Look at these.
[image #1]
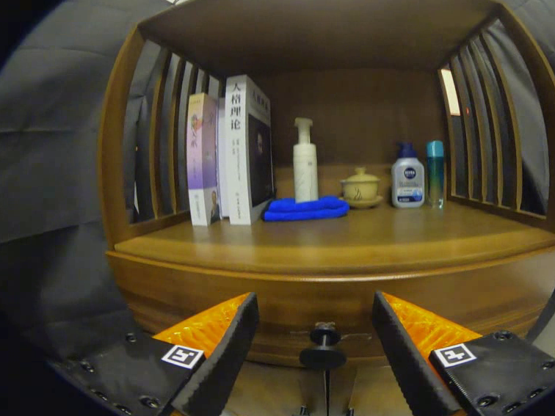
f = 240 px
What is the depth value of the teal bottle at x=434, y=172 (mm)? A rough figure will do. 375
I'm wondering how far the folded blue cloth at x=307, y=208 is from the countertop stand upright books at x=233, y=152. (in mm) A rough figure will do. 151
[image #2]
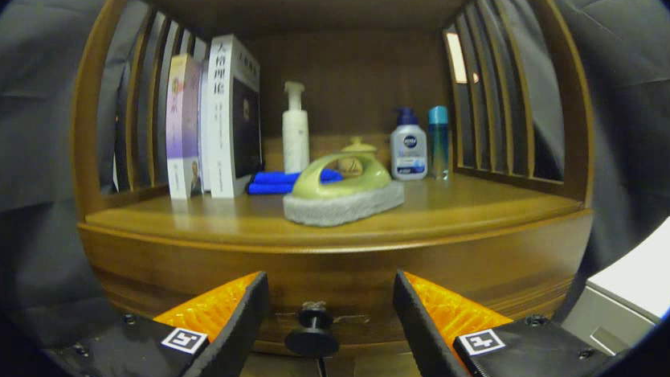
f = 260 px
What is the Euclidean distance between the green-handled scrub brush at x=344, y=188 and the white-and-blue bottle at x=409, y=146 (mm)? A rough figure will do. 244
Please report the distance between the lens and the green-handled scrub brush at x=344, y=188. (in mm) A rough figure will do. 224
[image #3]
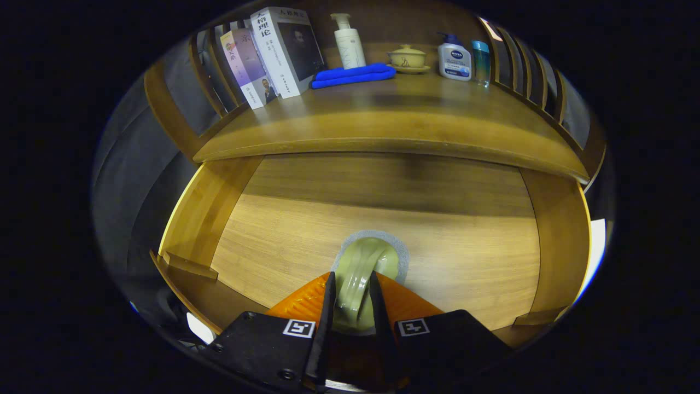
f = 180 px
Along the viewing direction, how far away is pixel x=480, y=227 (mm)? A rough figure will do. 171
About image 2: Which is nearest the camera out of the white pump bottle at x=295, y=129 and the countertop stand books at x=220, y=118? countertop stand books
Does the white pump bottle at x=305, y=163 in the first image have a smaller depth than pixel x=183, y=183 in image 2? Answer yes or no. No.
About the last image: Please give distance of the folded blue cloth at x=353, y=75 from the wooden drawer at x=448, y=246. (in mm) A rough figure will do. 302
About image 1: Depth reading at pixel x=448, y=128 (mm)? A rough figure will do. 396
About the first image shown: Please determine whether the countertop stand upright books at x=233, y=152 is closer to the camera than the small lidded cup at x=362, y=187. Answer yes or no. Yes.
